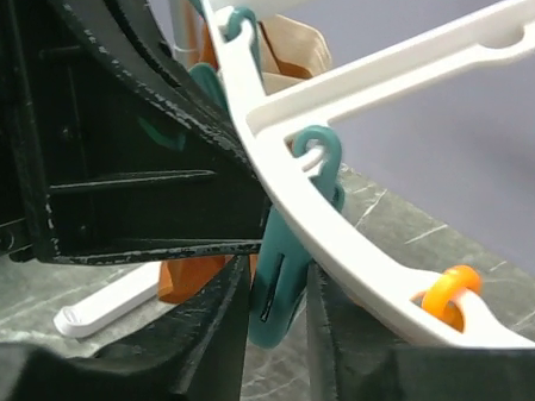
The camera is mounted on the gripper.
How far is the teal clip at column 282, row 271 from where the fingertips are in mm? About 17 millimetres.
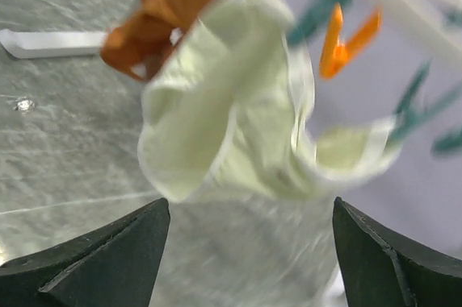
How far is the underwear at column 231, row 130 from where the fingertips are in mm? About 154 millimetres.
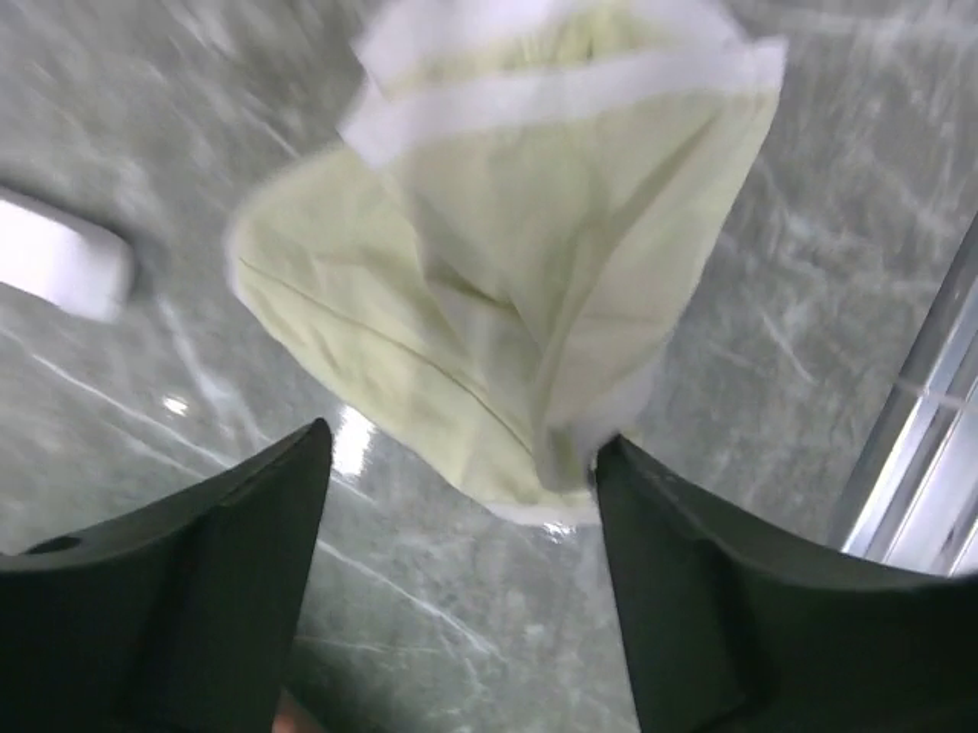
How far is the underwear at column 505, row 275 from where the fingertips are in mm? About 55 millimetres.
